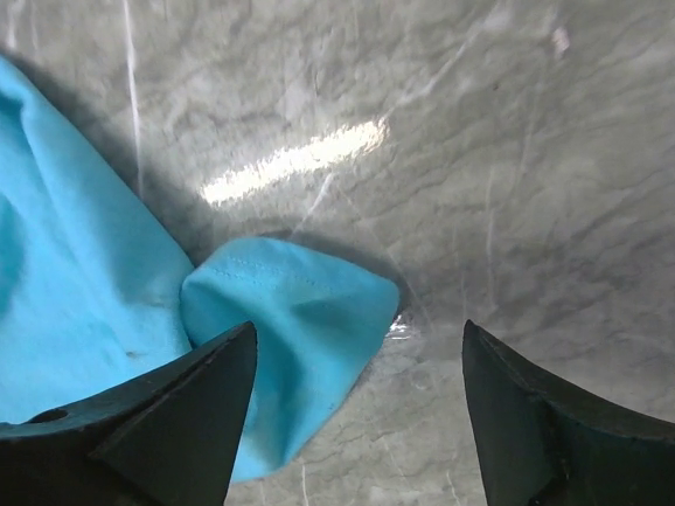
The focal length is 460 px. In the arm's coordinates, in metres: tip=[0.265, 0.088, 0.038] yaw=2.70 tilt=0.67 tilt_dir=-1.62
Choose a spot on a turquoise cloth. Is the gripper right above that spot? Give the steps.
Turquoise cloth: pixel (101, 300)
Going straight down, the gripper lands at: (372, 319)
Gap right in the picture ≈ -0.087 m
Gap up in the picture ≈ 0.010 m
Picture right, in the arm's axes = (cos(yaw), sin(yaw)) = (cos(2.70), sin(2.70)) = (-0.904, 0.427)
Picture up, in the arm's axes = (-sin(yaw), cos(yaw)) = (-0.427, -0.904)
Move = gap right × picture right + gap up × picture up = -0.087 × (-0.904, 0.427) + 0.010 × (-0.427, -0.904) = (0.074, -0.046) m
Goal = tip + move = (0.265, 0.088) + (0.074, -0.046) = (0.339, 0.042) m
Distance to move = √(0.074² + (-0.046)²) = 0.087 m
Lined up (within 0.02 m)? 0.087 ≥ 0.02, so no
